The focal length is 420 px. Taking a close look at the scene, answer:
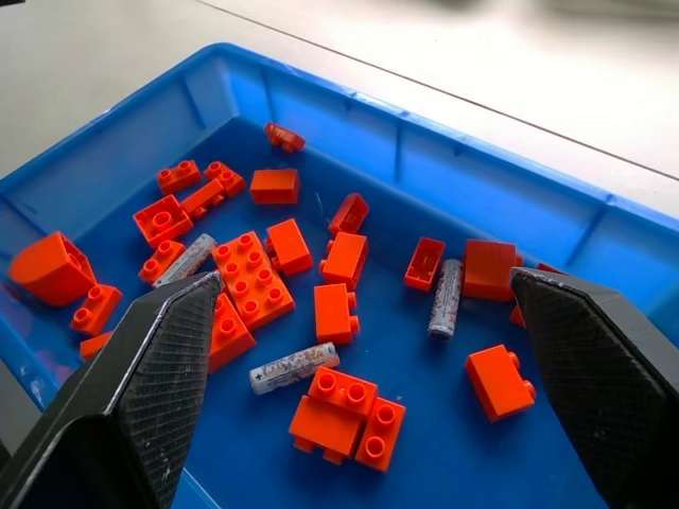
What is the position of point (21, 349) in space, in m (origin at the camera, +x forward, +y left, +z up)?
(0.176, 0.134, -0.041)

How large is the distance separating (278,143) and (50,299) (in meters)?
0.181

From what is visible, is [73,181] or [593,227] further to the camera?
[73,181]

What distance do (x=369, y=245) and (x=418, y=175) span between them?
0.052 meters

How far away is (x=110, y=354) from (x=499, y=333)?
192 mm

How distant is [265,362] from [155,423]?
15.9 centimetres

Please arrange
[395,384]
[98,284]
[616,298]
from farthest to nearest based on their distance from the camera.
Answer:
[98,284], [395,384], [616,298]

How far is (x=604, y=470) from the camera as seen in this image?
2.63 inches

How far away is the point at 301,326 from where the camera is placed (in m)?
0.229

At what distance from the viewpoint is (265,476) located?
0.622 feet

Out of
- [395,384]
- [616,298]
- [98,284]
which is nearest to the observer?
[616,298]

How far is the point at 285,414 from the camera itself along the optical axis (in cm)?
20.4

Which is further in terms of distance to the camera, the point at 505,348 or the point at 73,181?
the point at 73,181

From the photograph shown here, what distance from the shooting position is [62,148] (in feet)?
0.860

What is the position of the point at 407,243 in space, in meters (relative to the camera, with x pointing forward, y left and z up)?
(0.251, -0.044, 0.006)

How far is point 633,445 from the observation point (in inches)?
2.39

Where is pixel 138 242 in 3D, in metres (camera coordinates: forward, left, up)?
(0.283, 0.133, 0.008)

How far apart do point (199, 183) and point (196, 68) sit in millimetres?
86

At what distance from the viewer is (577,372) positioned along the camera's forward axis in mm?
74

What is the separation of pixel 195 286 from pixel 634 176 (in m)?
0.286

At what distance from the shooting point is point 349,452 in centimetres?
18.3

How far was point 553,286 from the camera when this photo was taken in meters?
0.084
